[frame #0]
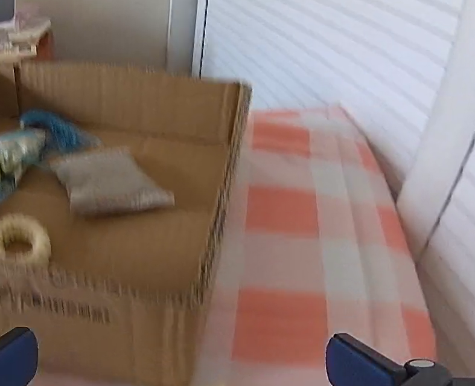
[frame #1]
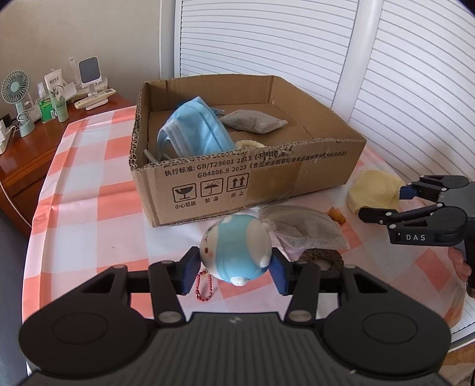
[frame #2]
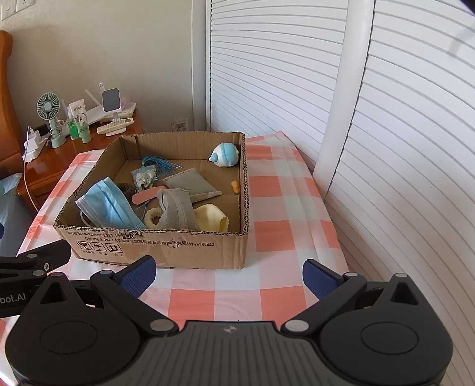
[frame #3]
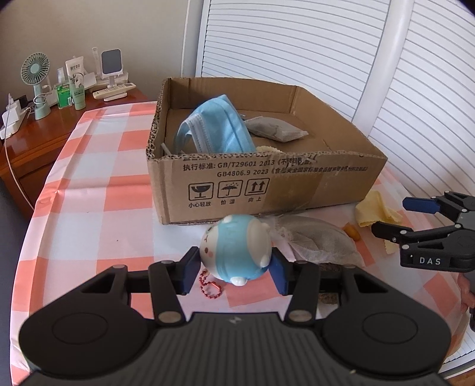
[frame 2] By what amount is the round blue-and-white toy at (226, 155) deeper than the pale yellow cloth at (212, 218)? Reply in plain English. Subtracting the depth of the pale yellow cloth at (212, 218) from that of the round blue-and-white toy at (226, 155) gives 10.0 centimetres.
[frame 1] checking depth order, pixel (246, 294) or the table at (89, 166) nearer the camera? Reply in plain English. Of pixel (246, 294) and the table at (89, 166), the lower depth value goes to pixel (246, 294).
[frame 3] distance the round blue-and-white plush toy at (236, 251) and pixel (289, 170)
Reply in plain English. The Euclidean distance from the round blue-and-white plush toy at (236, 251) to pixel (289, 170) measures 9.5 centimetres.
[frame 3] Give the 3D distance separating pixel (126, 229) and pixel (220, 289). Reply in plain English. The Euclidean distance from pixel (126, 229) to pixel (220, 289) measures 10.5 centimetres.
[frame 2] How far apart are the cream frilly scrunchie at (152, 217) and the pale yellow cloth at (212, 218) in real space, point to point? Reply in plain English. The distance separating the cream frilly scrunchie at (152, 217) and the pale yellow cloth at (212, 218) is roughly 9.1 centimetres.
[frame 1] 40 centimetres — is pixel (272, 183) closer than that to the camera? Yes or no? Yes
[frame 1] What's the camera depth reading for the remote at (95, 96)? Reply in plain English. The distance from the camera to the remote at (95, 96) is 50.9 centimetres.
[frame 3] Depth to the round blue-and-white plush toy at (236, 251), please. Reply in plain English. The round blue-and-white plush toy at (236, 251) appears at a camera distance of 12.2 centimetres.
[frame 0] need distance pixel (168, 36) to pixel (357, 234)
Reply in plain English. Taking depth into account, pixel (168, 36) and pixel (357, 234) are 83.3 centimetres apart.
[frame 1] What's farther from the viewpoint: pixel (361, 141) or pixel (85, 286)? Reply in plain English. From the camera's viewpoint, the farther of pixel (361, 141) and pixel (85, 286) is pixel (361, 141).
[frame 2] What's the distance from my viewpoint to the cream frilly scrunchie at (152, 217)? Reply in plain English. The cream frilly scrunchie at (152, 217) appears at a camera distance of 31.7 centimetres.
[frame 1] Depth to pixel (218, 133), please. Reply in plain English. In camera coordinates, pixel (218, 133) has a depth of 21.2 centimetres.
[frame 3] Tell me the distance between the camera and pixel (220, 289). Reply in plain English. Judging by eye, pixel (220, 289) is 16.8 centimetres from the camera.
